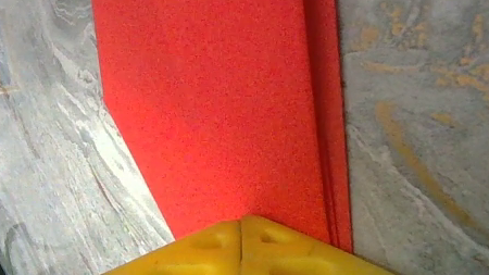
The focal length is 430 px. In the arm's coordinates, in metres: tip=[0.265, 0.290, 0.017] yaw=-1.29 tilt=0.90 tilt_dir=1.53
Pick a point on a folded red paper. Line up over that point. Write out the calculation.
Folded red paper: at (214, 36)
Spot straight below the gripper: (256, 233)
Offset right in the picture ≈ -0.010 m
Offset up in the picture ≈ 0.045 m
Picture right, in the arm's axes = (cos(yaw), sin(yaw)) = (cos(-1.29), sin(-1.29)) = (0.277, -0.961)
Picture up, in the arm's axes = (-sin(yaw), cos(yaw)) = (0.961, 0.277)
Move = offset right · picture right + offset up · picture up = -0.010 · (0.277, -0.961) + 0.045 · (0.961, 0.277) = (0.040, 0.022) m
New position = tip + move = (0.265, 0.290) + (0.040, 0.022) = (0.305, 0.312) m
Distance to move = √(0.040² + 0.022²) = 0.046 m
Lined up before the move (within 0.02 m)? 0.046 ≥ 0.02, so no
